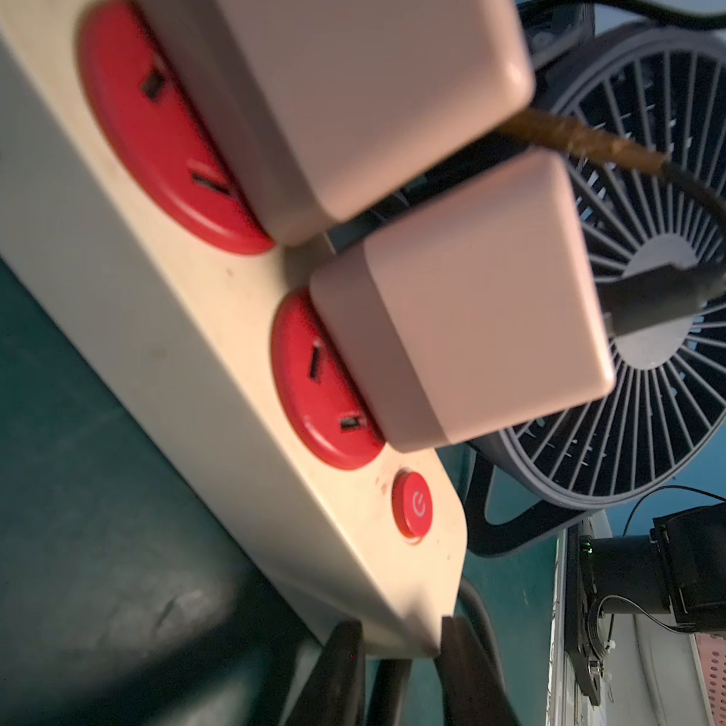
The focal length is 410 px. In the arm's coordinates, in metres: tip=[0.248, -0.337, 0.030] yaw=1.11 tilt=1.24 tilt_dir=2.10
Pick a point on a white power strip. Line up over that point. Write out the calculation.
White power strip: at (163, 306)
Spot straight below the gripper: (406, 605)
Error right in the image ~ -0.068 m
Error up in the image ~ 0.039 m
Image right, in the arm's axes = (cos(yaw), sin(yaw)) = (cos(1.11), sin(1.11)) = (0.445, 0.896)
Image up, in the arm's axes = (-sin(yaw), cos(yaw)) = (-0.896, 0.445)
Move = error right * image right + error up * image up = -0.068 * (0.445, 0.896) + 0.039 * (-0.896, 0.445) = (-0.065, -0.044) m
New position = tip + move = (0.248, -0.337) + (-0.065, -0.044) = (0.183, -0.381) m
Length of the move = sqrt((-0.065)**2 + (-0.044)**2) = 0.078 m
Lined up before the move (within 0.02 m)? 0.078 >= 0.02, so no
